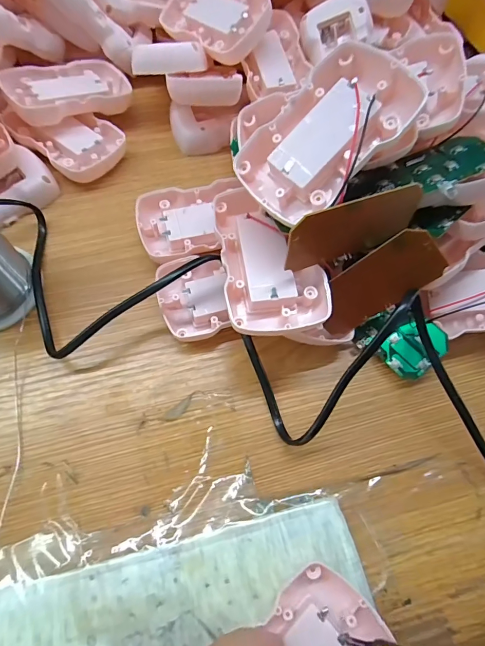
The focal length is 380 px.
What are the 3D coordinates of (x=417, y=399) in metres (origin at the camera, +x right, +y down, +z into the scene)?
(0.108, 0.047, 0.236)

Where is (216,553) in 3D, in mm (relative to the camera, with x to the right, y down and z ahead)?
(-13, 116, 194)

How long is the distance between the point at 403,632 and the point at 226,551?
0.095m

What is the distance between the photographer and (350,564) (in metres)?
0.196

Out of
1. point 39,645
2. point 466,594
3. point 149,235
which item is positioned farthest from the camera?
point 149,235

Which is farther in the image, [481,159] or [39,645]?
[481,159]

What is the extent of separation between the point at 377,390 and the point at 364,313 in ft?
0.164

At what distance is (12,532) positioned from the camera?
0.198 meters

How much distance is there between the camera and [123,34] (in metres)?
0.303

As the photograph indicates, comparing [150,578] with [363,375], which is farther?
[363,375]

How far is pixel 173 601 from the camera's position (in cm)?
18.5

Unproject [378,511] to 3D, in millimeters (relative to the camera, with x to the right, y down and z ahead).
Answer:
(75, 103, 210)

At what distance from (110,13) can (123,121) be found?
75 mm

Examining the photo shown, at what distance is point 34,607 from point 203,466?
0.100m

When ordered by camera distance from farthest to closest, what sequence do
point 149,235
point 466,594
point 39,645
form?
point 149,235 → point 466,594 → point 39,645

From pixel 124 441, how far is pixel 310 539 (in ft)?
0.372

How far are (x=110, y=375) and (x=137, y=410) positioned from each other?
2.8 centimetres

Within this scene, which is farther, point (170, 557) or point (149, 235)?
point (149, 235)

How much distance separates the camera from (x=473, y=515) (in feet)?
0.698

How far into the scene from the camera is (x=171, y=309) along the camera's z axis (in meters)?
0.249

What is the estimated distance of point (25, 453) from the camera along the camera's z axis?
0.213 m

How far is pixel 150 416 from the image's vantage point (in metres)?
0.224

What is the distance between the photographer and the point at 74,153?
11.01 inches
